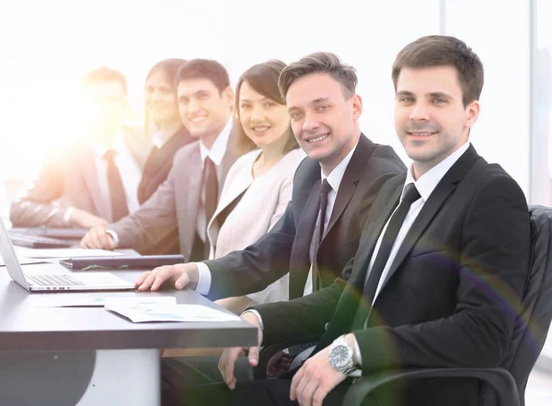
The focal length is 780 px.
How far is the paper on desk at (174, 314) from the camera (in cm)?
164.5
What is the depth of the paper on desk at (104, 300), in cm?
185.4
